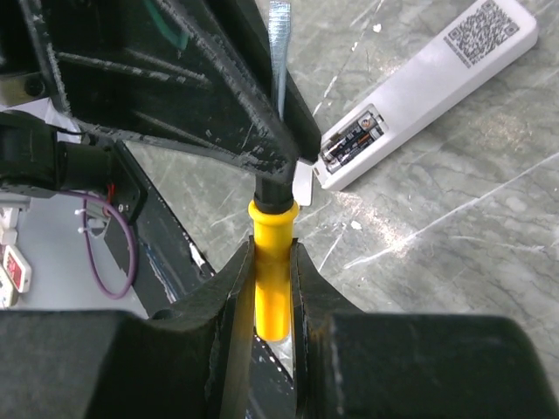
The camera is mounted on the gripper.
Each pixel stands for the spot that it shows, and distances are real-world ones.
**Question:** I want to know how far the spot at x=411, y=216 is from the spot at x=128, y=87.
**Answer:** 18.0 cm.

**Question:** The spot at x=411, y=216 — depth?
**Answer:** 22.5 cm.

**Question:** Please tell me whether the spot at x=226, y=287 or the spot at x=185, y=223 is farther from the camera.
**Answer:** The spot at x=185, y=223.

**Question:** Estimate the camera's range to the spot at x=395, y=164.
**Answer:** 23.3 cm.

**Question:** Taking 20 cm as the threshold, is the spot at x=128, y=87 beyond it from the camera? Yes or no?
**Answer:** No.

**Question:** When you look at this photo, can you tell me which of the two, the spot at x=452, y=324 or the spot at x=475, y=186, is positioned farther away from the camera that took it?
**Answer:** The spot at x=475, y=186.

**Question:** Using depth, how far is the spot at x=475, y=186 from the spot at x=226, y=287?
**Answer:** 17.2 cm.

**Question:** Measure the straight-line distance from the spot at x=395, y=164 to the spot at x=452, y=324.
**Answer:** 21.2 cm.

